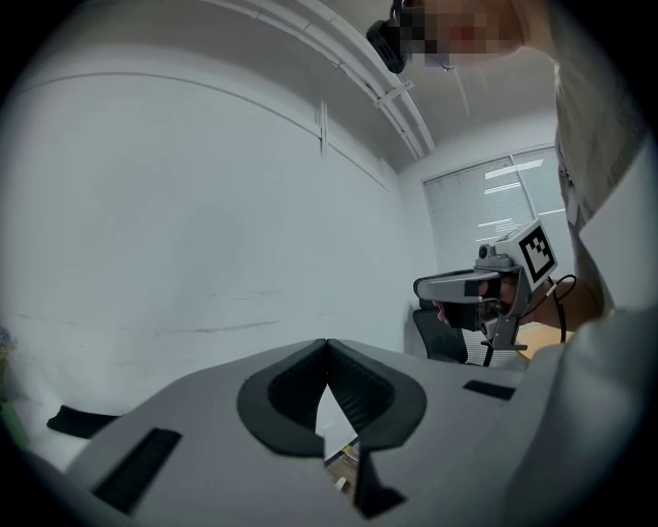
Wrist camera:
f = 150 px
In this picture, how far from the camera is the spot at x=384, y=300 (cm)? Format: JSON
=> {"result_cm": 111.0}
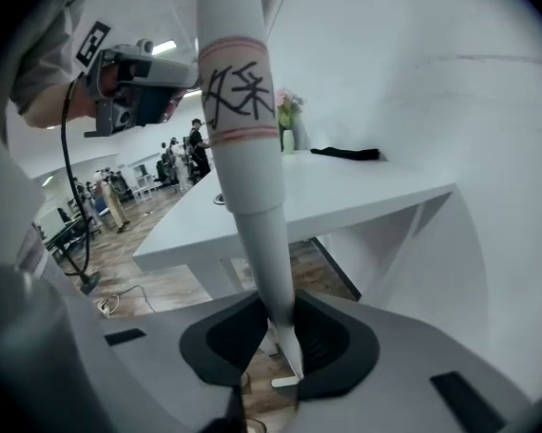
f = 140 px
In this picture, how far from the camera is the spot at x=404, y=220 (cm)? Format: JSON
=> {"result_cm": 31.0}
